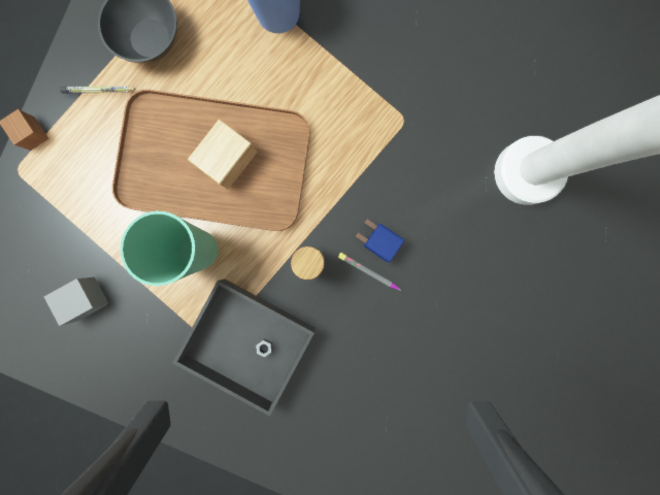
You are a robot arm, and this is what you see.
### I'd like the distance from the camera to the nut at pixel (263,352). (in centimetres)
42.3 centimetres.

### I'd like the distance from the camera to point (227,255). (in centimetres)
43.5 centimetres.

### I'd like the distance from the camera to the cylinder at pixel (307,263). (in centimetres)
37.5 centimetres.

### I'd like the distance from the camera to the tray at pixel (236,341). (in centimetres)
42.9 centimetres.

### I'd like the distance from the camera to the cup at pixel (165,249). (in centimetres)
40.3 centimetres.

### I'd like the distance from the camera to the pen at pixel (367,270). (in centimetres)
42.6 centimetres.

